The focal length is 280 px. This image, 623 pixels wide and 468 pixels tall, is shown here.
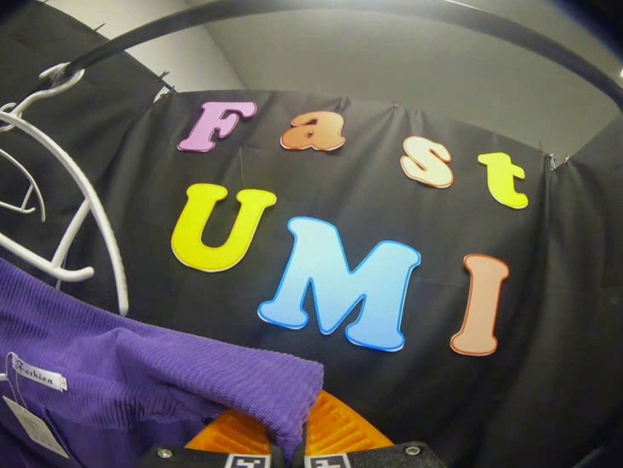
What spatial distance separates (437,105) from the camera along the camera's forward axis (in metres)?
2.20

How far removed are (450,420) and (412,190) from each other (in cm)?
73.8

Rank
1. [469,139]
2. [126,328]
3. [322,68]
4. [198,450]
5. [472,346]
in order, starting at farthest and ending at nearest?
[322,68] → [469,139] → [472,346] → [126,328] → [198,450]

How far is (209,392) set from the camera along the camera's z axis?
89 millimetres

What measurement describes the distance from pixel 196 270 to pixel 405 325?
57.3 centimetres

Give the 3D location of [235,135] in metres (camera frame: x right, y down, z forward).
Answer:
(-0.263, -0.405, 0.899)

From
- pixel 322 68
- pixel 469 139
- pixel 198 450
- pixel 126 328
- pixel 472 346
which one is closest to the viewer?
pixel 198 450

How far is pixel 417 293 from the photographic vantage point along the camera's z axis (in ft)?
2.04

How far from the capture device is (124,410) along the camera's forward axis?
0.10 metres

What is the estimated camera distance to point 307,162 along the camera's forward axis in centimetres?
81.1

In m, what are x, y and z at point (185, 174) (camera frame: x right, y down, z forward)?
(-0.427, -0.238, 0.849)

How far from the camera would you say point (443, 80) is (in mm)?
1871

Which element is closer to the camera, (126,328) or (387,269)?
(126,328)

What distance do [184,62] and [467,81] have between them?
2.42 m

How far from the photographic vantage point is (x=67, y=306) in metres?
0.12

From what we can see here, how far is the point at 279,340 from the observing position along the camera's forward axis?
0.60 metres

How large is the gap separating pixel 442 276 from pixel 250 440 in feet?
2.17

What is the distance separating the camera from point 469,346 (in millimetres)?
560

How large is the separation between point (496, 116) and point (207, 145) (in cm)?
254.5

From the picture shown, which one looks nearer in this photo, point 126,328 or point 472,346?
point 126,328

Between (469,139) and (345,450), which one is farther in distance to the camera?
(469,139)

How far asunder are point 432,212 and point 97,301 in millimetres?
1116

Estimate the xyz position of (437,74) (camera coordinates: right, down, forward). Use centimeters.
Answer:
(113.4, -159.8, 183.3)
